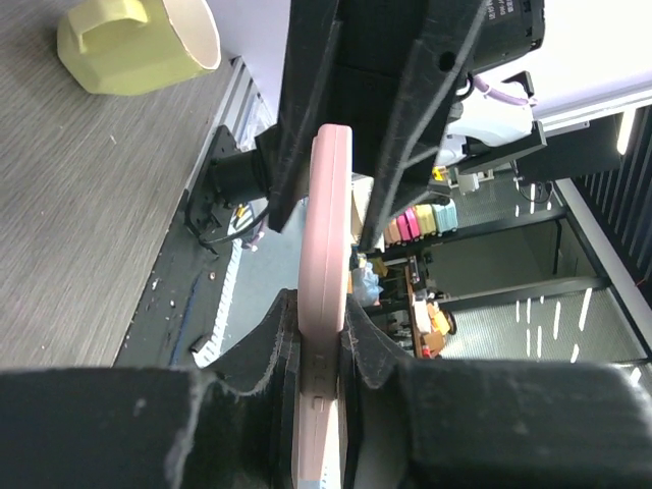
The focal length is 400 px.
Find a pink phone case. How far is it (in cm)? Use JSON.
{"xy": [327, 234], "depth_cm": 9.8}
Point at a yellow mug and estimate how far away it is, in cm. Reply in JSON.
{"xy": [120, 46], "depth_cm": 29.6}
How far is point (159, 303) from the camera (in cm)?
37.7
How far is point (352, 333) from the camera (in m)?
0.096
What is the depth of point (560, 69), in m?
0.716
